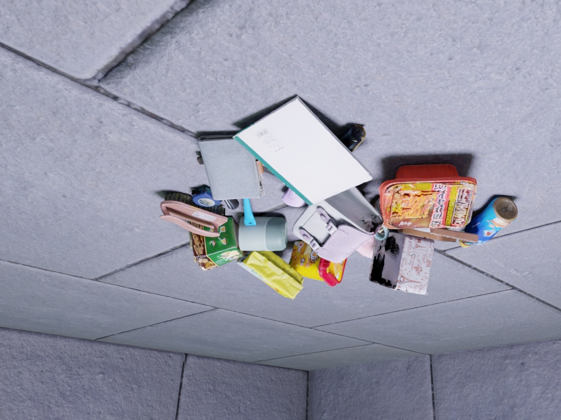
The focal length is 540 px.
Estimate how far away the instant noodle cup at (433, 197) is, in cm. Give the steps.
Edges: (379, 195), (475, 195)
Real size across the view ≈ 19.2 cm
Size in pixels = 475 − 379 = 96 px
Depth = focal length × real size / size in pixels = 540 × 19.2 / 96 = 108.0 cm
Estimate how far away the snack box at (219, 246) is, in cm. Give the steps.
Edges: (193, 253), (237, 236)
Real size across the view ≈ 11.4 cm
Size in pixels = √((237 − 193)² + (253 − 236)²) = 47 px
Depth = focal length × real size / size in pixels = 540 × 11.4 / 47 = 131.0 cm
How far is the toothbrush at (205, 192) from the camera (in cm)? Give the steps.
Edges: (197, 156), (238, 206)
Real size across the view ≈ 13.4 cm
Size in pixels = √((238 − 197)² + (206 − 156)²) = 65 px
Depth = focal length × real size / size in pixels = 540 × 13.4 / 65 = 111.3 cm
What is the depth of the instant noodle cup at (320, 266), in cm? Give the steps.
Edges: (291, 254), (342, 276)
Real size across the view ≈ 14.9 cm
Size in pixels = √((342 − 291)² + (276 − 254)²) = 56 px
Depth = focal length × real size / size in pixels = 540 × 14.9 / 56 = 143.7 cm
